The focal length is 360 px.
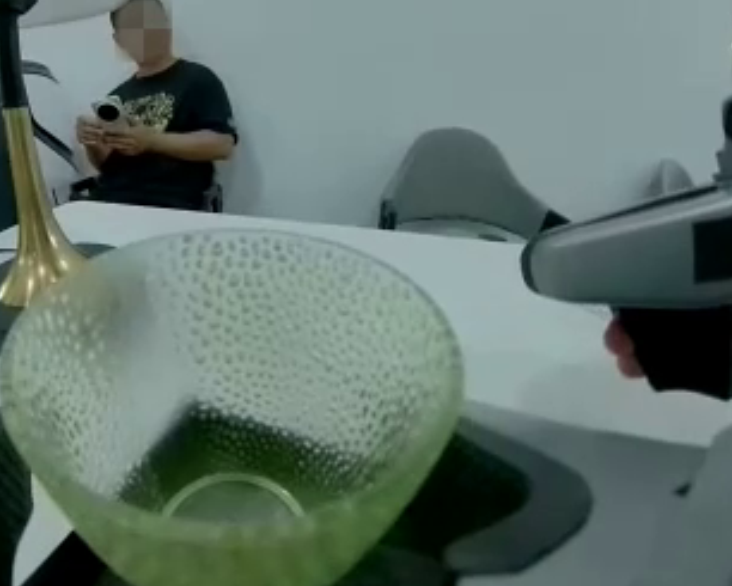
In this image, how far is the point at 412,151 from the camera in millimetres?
1062

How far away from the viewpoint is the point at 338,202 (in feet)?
3.939

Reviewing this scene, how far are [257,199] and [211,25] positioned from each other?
2.049 feet

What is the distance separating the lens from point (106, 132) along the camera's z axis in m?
0.677

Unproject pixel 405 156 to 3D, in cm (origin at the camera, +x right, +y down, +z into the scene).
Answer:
(13.2, -39.8, 107.1)

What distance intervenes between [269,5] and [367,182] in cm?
65.0

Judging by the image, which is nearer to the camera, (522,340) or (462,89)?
(522,340)

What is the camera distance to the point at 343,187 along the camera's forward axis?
46.33 inches

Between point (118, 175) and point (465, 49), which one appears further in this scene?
point (465, 49)

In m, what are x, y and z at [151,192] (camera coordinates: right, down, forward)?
(-0.562, -0.265, 0.821)

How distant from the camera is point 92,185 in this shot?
865 millimetres

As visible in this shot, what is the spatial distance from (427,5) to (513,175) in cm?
56.4

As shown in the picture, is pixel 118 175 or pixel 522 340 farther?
pixel 118 175

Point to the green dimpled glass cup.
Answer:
[228, 414]

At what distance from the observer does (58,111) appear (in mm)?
831

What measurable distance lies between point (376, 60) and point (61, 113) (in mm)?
1113

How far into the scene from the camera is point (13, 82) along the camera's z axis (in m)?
0.112

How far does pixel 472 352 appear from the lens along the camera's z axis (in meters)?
0.246
